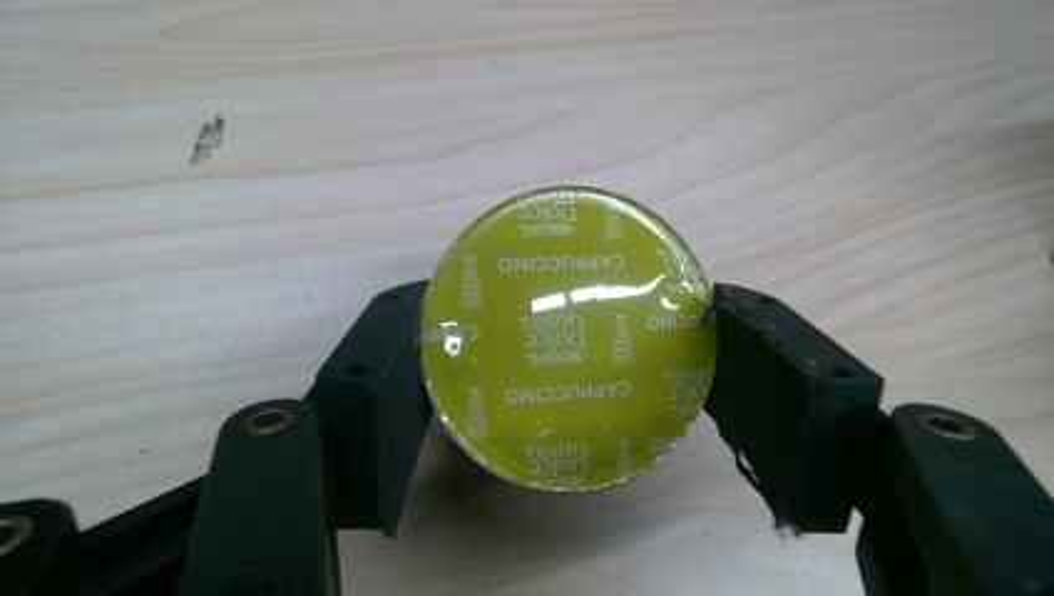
The true width of the yellow-green foil lid is 46 millimeters.
Seen from the camera, the yellow-green foil lid lies at a depth of 82 millimeters.
